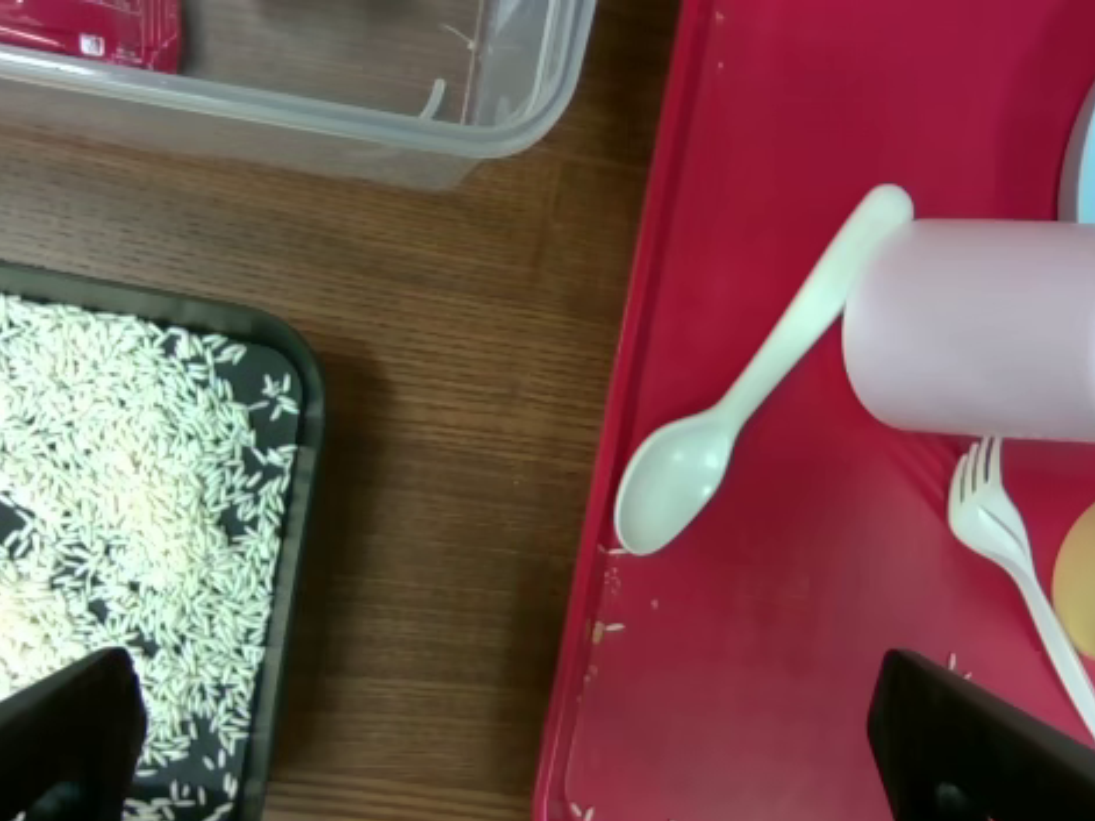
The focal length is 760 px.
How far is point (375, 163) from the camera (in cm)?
23.2
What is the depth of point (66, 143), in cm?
22.4
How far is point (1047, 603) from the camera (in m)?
0.30
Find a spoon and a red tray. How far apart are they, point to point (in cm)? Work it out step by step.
Spoon: pixel (680, 463), depth ≈ 26.0 cm
Red tray: pixel (833, 94), depth ≈ 26.5 cm
Offset across the image ≈ 14.2 cm
Depth offset = 26.5 - 26.0 = 0.5 cm
Total distance = sqrt(offset across the image^2 + depth offset^2) = sqrt(14.2^2 + 0.5^2) = 14.2 cm
